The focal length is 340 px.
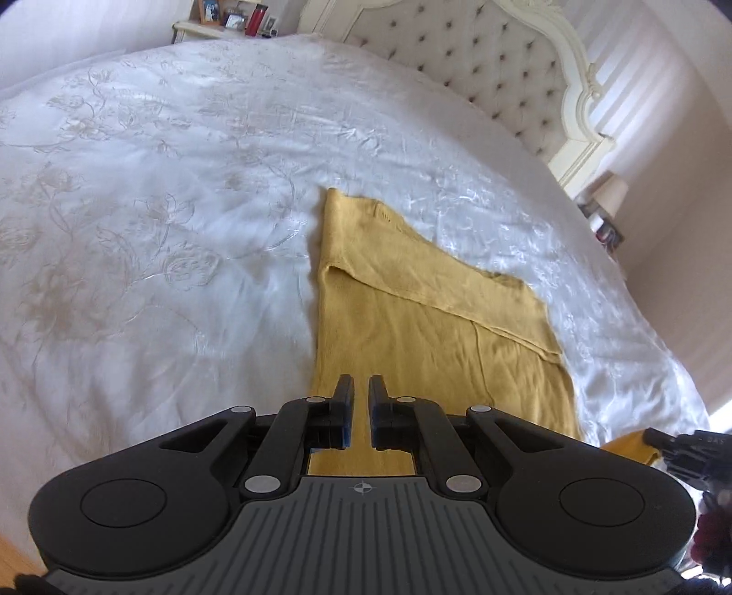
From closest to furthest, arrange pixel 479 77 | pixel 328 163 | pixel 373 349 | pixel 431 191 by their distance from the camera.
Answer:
1. pixel 373 349
2. pixel 328 163
3. pixel 431 191
4. pixel 479 77

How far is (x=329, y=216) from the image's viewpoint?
391 millimetres

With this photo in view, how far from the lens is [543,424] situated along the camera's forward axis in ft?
1.156

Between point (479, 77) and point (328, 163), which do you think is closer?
point (328, 163)

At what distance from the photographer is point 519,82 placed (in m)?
1.293

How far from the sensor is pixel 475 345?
0.380m

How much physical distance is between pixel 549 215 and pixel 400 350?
1.009 m

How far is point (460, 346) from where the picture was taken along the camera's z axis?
0.367m

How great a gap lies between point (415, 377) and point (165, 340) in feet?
0.699

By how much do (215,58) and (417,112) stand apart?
747mm

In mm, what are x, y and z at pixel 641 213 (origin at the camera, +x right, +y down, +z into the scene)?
(1826, -606, 1608)

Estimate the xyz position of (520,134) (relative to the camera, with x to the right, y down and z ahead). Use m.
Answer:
(0.830, -0.897, 1.485)

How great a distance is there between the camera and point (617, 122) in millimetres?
1306

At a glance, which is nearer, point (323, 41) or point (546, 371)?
point (546, 371)

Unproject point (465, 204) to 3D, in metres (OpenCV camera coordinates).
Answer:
(0.208, -0.205, 0.644)

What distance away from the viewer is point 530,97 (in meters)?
1.336

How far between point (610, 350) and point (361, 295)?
58.7 cm

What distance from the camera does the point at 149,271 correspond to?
0.758 ft

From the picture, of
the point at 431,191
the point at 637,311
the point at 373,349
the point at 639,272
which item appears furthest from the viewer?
the point at 639,272

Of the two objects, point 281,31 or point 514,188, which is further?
point 281,31

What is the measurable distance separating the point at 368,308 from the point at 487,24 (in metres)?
1.668

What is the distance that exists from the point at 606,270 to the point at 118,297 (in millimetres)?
1340

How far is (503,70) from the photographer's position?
1.272m
